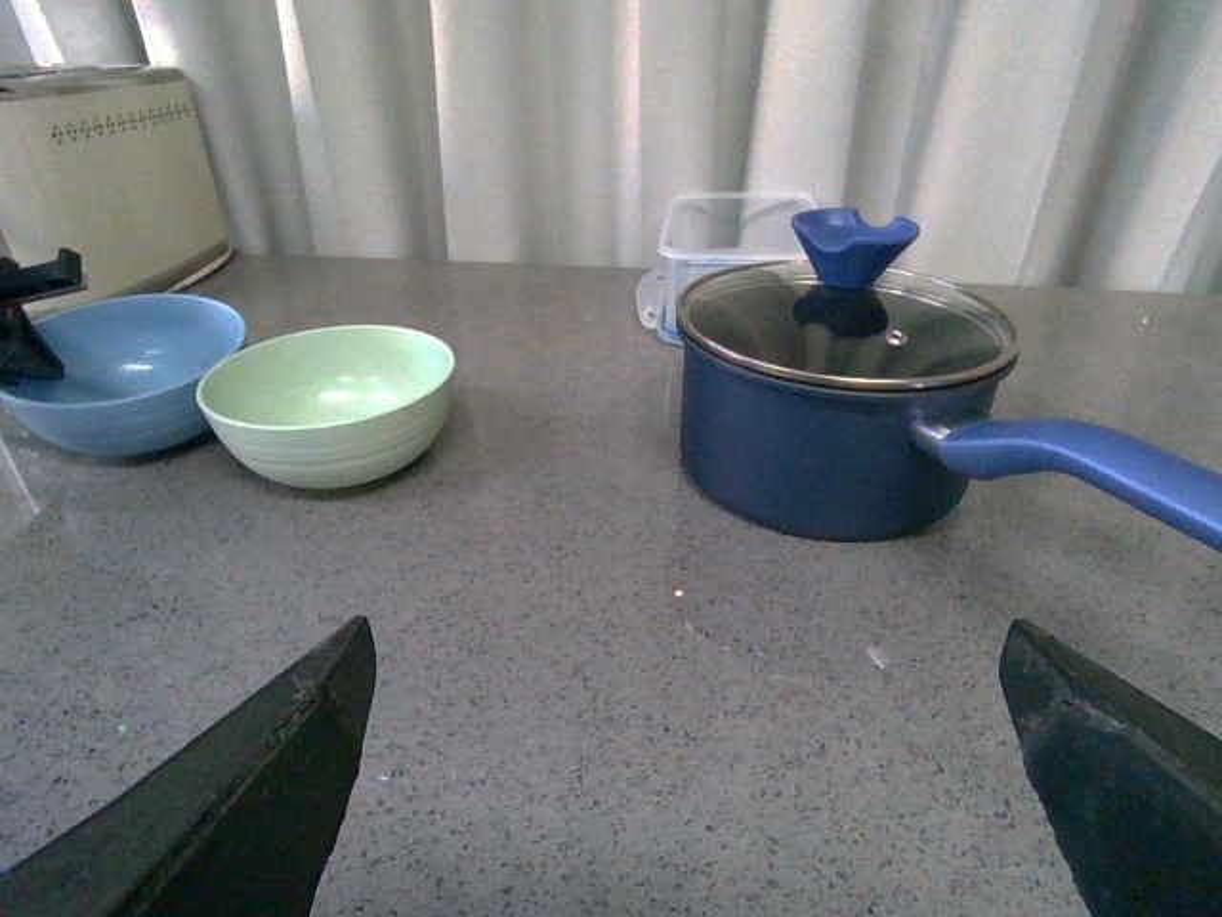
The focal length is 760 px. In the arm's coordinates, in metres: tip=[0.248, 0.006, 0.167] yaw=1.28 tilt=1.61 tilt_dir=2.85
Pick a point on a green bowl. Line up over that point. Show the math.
Green bowl: pixel (337, 405)
Going straight down, the gripper lands: below the picture
Offset right in the picture ≈ -0.183 m
Offset up in the picture ≈ 0.359 m
Picture right, in the arm's axes = (cos(yaw), sin(yaw)) = (cos(1.28), sin(1.28)) = (0.287, 0.958)
Picture up, in the arm's axes = (-sin(yaw), cos(yaw)) = (-0.958, 0.287)
Move = offset right × picture right + offset up × picture up = -0.183 × (0.287, 0.958) + 0.359 × (-0.958, 0.287) = (-0.396, -0.072) m
New position = tip + move = (0.248, 0.006) + (-0.396, -0.072) = (-0.148, -0.066) m
Distance to move = √((-0.396)² + (-0.072)²) = 0.402 m
Lined up already (within 0.02 m)? 0.402 ≥ 0.02, so no
